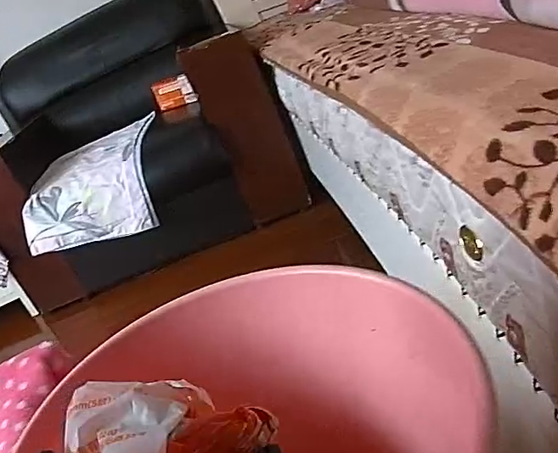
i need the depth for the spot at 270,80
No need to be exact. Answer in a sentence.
I'd say 1.4 m.
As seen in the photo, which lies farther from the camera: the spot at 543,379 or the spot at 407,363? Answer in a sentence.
The spot at 543,379 is further away.
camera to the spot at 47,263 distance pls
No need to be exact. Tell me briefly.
1.4 m from the camera.
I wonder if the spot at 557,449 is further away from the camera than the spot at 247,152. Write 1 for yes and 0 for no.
0
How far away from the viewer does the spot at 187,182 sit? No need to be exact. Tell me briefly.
Estimated at 1.4 m.
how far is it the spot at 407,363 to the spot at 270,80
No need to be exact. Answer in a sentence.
My estimate is 1.2 m.
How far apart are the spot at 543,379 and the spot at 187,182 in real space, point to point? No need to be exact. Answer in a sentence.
My estimate is 1.1 m.
